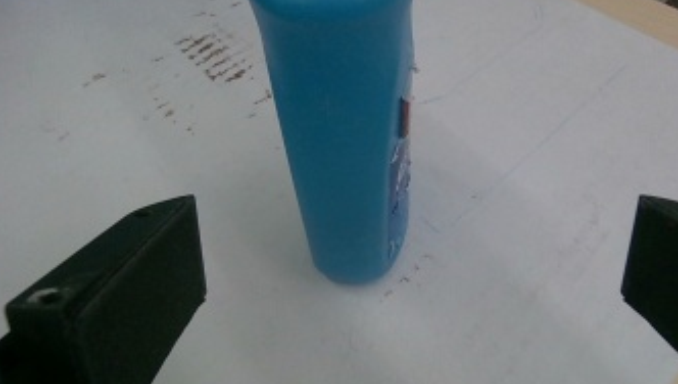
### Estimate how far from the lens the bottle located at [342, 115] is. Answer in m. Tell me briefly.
The depth of the bottle located at [342, 115] is 0.132 m.

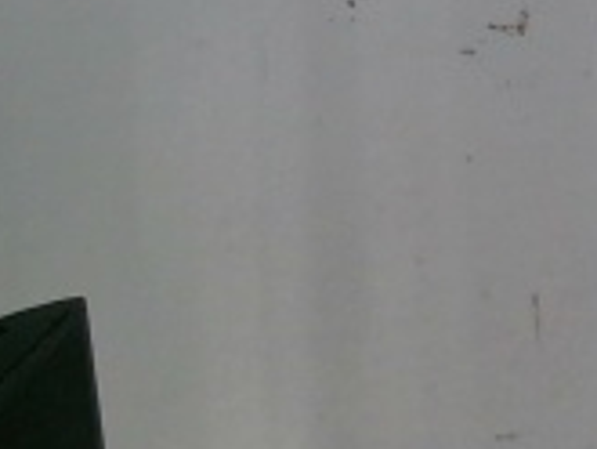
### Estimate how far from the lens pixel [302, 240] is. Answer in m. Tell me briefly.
The depth of pixel [302, 240] is 0.250 m.

